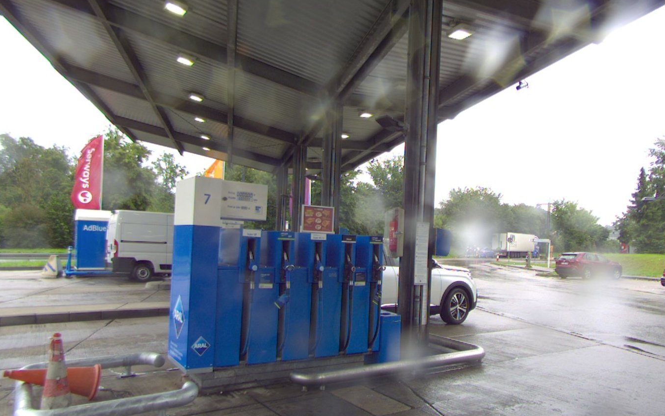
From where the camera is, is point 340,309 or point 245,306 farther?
point 340,309

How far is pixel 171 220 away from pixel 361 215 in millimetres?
52102

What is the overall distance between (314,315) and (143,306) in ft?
17.3

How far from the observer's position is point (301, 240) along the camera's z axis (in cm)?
538

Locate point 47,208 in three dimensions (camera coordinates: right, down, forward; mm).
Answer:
(-22849, 83, 39037)

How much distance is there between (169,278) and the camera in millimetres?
4440

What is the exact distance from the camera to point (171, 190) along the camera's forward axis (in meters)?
4.91

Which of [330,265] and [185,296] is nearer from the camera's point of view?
[185,296]

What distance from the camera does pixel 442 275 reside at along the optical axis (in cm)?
907

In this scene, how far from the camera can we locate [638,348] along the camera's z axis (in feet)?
23.3

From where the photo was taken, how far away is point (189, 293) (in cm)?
451

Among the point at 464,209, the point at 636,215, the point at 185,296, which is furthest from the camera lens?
the point at 464,209

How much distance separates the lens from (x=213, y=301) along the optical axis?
4.67m

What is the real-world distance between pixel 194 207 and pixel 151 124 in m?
17.6

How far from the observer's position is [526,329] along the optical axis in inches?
323

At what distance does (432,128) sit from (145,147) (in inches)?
1664

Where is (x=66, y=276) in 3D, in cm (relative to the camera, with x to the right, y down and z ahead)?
(-994, 247, 1805)

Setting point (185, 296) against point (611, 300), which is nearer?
point (185, 296)

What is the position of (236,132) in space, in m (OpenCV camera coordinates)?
(-3.90, -2.91, 19.94)

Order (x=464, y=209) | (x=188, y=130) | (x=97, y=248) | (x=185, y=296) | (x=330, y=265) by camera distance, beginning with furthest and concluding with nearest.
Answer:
(x=464, y=209) > (x=188, y=130) > (x=97, y=248) > (x=330, y=265) > (x=185, y=296)

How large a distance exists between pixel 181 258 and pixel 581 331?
6.93 meters

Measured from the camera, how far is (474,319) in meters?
9.34

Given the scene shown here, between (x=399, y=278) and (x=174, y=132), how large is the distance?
673 inches
